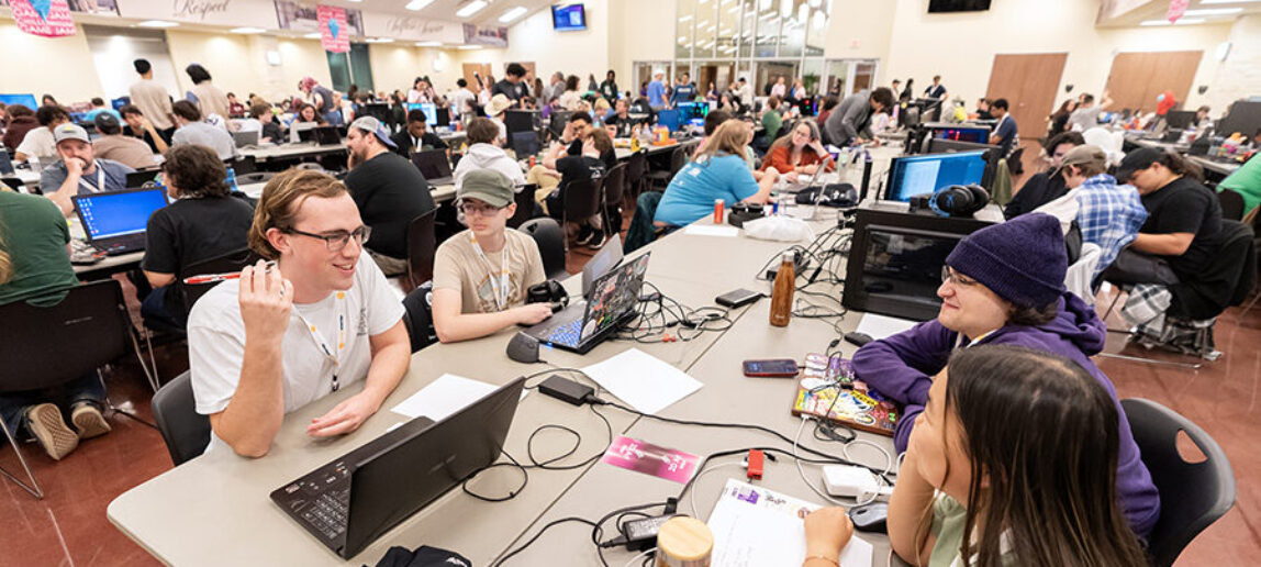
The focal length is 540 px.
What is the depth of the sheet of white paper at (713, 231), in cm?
332.6
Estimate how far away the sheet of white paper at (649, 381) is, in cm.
166.7
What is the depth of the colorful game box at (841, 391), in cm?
154.7
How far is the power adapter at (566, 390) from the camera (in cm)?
157.3
